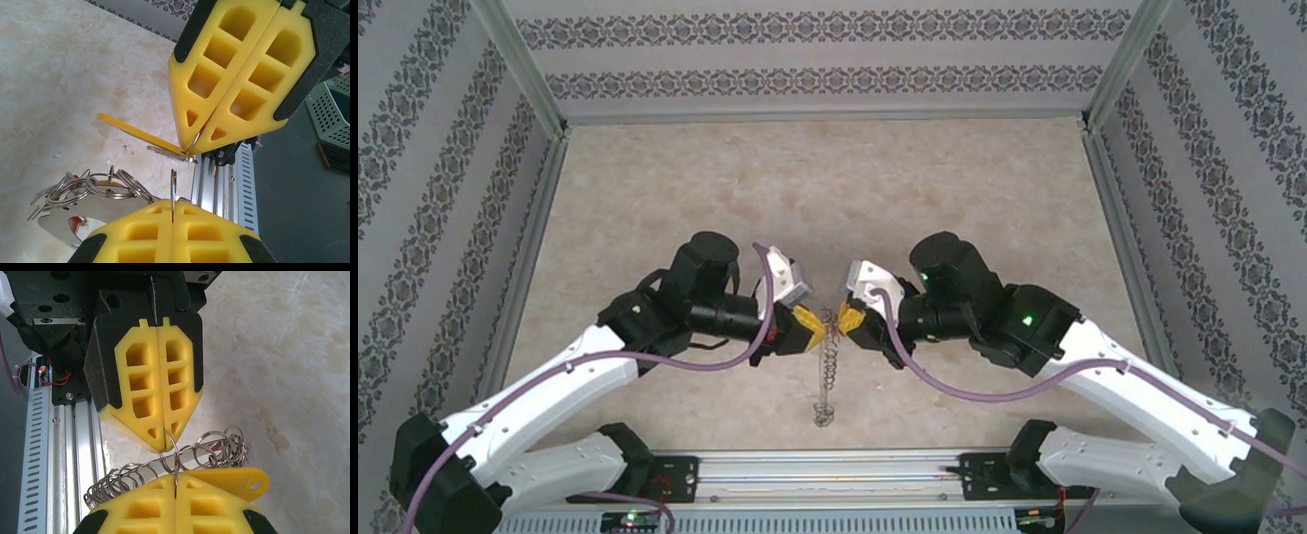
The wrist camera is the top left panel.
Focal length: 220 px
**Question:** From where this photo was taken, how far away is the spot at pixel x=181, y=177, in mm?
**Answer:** The camera is 367 millimetres from the spot at pixel x=181, y=177.

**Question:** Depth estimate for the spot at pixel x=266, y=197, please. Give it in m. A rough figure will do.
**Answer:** It's roughly 0.41 metres from the lens.

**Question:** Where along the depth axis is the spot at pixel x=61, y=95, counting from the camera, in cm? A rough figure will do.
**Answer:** It's 37 centimetres away.

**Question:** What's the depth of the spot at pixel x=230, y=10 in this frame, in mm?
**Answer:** It's roughly 75 millimetres from the lens.

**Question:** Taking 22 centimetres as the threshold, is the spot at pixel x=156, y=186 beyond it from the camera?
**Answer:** Yes.

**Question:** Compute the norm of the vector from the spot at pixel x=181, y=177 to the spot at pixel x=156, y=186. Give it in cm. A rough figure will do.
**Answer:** The distance is about 5 centimetres.

